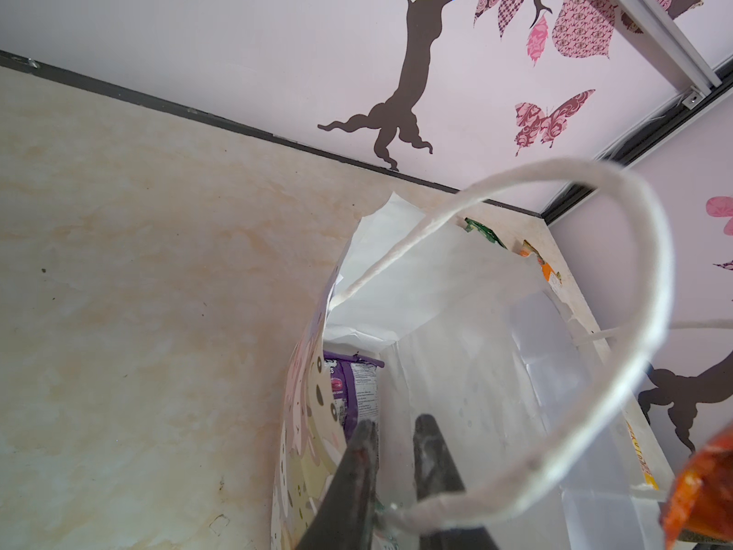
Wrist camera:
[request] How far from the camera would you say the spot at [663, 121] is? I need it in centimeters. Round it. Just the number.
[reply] 69
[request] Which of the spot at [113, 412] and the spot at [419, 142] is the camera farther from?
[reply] spot at [419, 142]
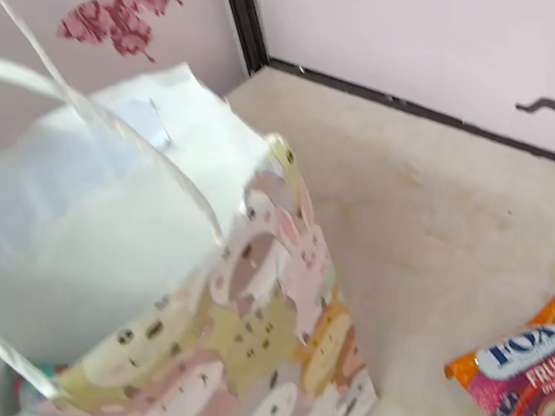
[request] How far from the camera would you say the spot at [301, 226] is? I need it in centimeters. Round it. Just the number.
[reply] 26
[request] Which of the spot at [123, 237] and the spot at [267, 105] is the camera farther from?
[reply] spot at [267, 105]
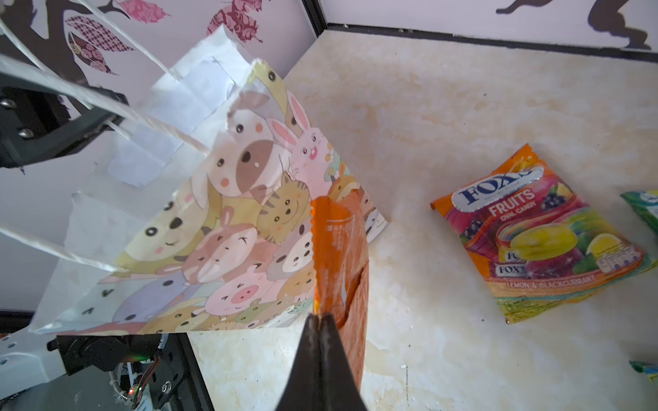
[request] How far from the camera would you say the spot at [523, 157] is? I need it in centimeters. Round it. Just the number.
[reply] 28
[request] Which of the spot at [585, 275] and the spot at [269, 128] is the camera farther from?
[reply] spot at [585, 275]
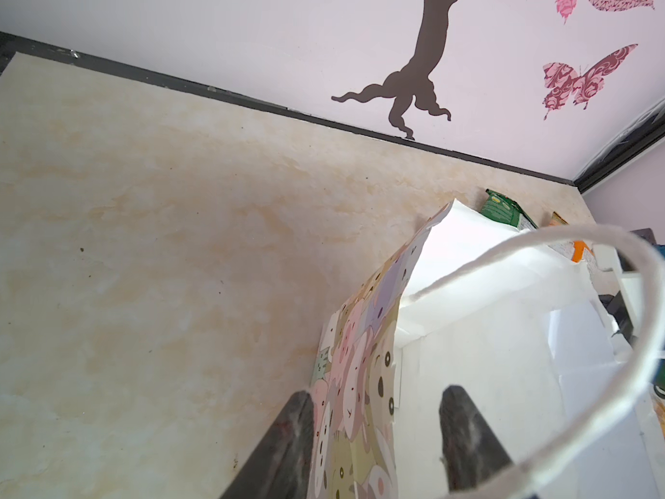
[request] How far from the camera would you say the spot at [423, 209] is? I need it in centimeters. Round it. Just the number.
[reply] 56
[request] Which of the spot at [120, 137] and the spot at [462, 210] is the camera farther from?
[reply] spot at [120, 137]
